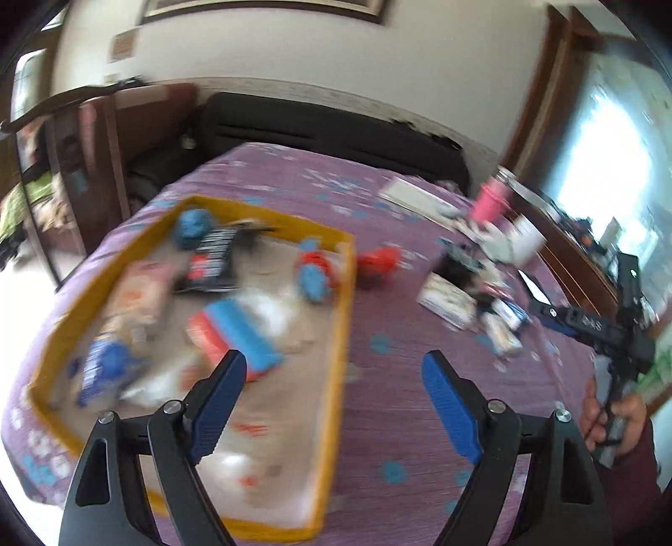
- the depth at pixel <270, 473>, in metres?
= 0.139
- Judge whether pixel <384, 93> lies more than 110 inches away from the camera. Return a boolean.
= False
